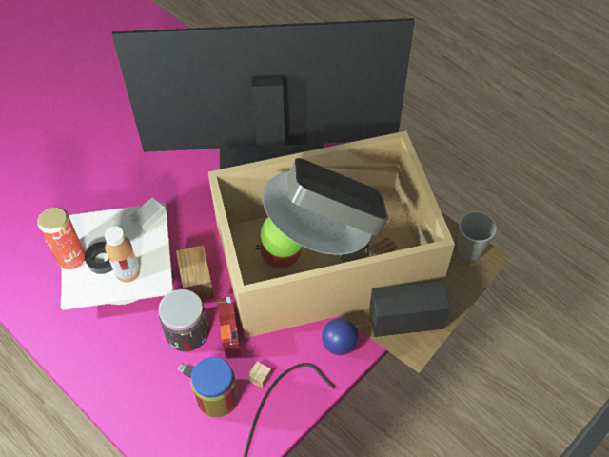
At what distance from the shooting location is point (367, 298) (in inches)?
58.32

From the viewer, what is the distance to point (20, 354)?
2.128m

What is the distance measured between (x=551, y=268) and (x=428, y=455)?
25.59 inches

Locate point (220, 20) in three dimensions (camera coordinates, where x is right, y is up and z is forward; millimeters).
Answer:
(-291, 718, 2807)

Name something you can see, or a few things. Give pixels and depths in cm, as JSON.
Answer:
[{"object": "cube", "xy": [260, 374], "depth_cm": 141.7}]

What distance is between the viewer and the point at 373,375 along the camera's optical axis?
2.092 meters

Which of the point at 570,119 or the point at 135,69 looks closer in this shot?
the point at 135,69

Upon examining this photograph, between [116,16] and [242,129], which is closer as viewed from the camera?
[242,129]

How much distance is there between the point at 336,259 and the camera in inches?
61.96

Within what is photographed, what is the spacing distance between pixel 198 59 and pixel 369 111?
349 mm

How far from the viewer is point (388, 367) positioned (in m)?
2.105

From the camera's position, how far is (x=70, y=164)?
170.7 cm

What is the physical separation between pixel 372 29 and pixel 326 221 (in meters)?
0.344

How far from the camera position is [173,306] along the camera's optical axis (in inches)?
55.59

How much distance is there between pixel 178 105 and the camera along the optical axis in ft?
4.969

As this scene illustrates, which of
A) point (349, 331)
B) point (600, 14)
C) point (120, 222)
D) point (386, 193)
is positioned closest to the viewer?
point (349, 331)

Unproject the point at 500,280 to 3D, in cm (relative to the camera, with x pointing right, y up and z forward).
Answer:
(54.2, -14.3, 224.3)

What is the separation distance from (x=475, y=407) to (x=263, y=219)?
81.1cm
